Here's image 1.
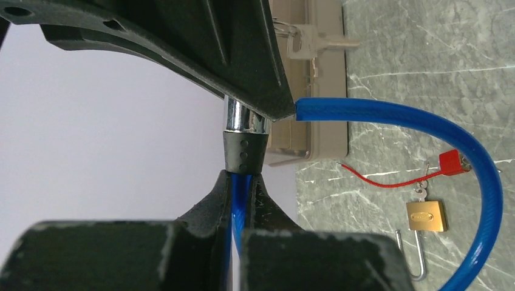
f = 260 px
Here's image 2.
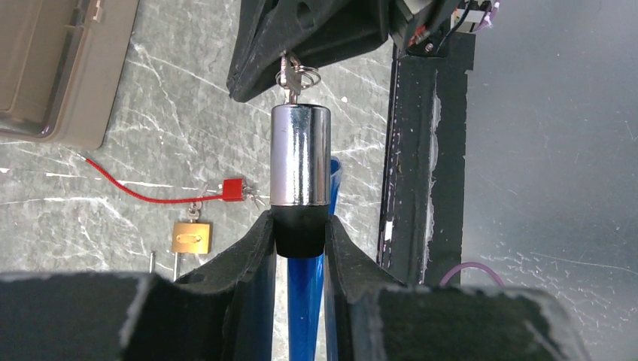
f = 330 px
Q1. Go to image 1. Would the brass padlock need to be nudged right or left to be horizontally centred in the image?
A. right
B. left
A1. B

